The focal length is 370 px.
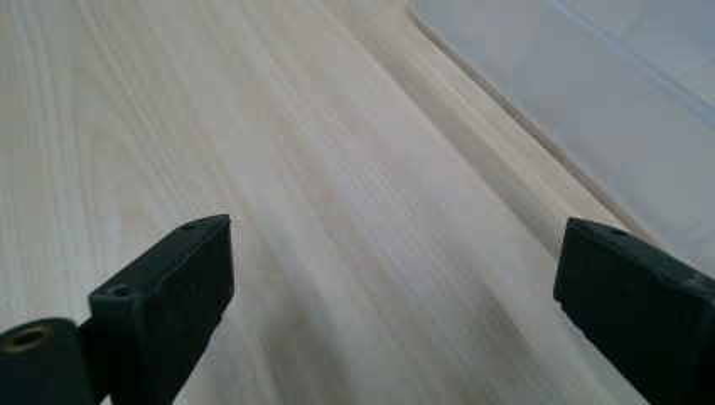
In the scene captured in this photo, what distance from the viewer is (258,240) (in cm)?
12.7

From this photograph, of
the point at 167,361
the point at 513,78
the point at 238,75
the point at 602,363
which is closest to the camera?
the point at 167,361

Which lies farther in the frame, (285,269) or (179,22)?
(179,22)

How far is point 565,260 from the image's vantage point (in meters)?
0.087

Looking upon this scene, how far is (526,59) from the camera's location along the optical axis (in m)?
0.129

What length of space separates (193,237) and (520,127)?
0.433ft

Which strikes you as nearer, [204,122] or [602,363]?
[602,363]

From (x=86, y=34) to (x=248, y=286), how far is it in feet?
0.516

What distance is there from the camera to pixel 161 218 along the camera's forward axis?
0.428ft

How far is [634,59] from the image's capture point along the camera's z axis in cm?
9.6

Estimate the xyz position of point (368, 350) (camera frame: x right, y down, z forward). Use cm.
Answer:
(0.3, 4.4, 11.0)

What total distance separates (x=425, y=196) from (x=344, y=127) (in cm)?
4.4

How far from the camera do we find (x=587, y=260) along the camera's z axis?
80 millimetres

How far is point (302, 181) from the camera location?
5.43 inches

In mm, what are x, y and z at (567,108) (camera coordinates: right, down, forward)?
(73, -33, 127)

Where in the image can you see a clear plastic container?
[607,93]

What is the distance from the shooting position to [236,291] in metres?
0.118

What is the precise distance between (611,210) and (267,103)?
0.140 meters
